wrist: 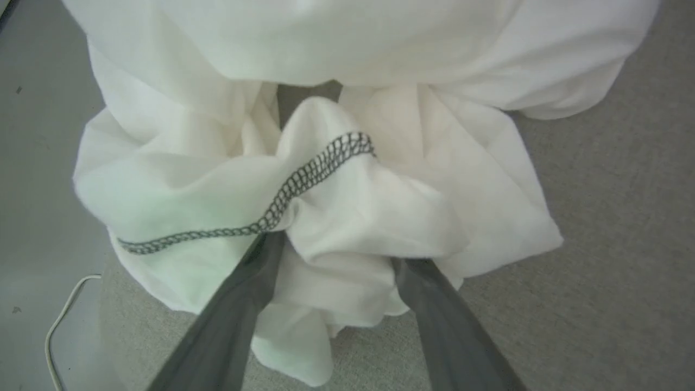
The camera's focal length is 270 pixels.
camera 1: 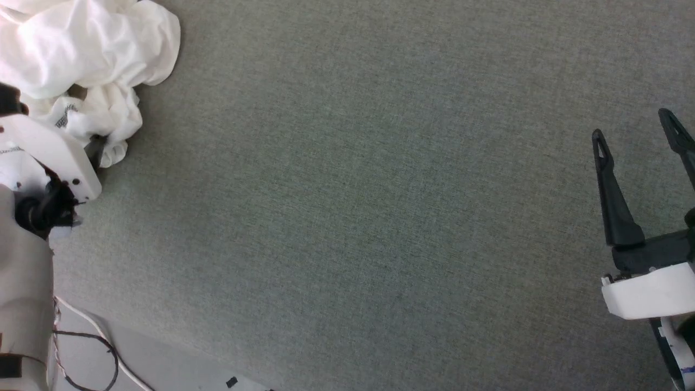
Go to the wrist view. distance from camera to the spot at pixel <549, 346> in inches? The camera is 4.5 inches from the spot at pixel <549, 346>.
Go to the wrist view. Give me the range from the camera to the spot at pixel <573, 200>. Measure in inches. Roughly 4.8 inches from the viewpoint.
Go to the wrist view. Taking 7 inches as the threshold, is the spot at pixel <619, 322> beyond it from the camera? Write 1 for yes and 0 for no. 0
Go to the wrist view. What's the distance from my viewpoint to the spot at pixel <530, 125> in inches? It's about 5.1 inches away.
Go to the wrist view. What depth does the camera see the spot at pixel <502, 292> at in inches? About 4.8 inches.
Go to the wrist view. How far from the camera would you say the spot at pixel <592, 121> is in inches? The spot at pixel <592, 121> sits about 4.9 inches away.
